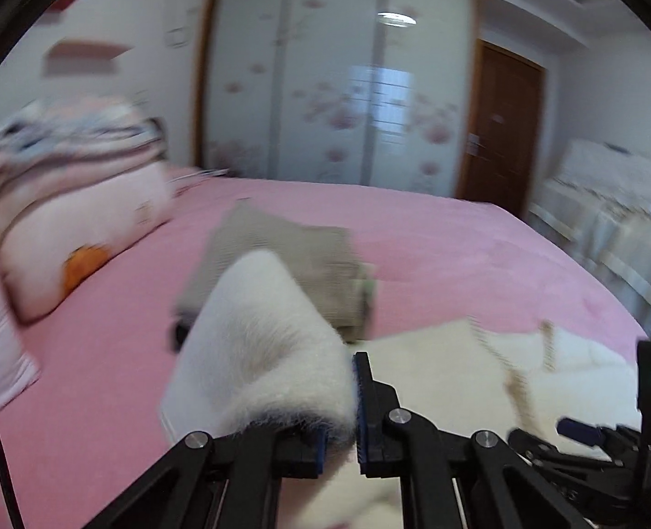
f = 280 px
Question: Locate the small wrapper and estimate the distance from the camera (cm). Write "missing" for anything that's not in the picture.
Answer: missing

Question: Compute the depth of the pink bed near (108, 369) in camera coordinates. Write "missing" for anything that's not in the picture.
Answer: 25.4 cm

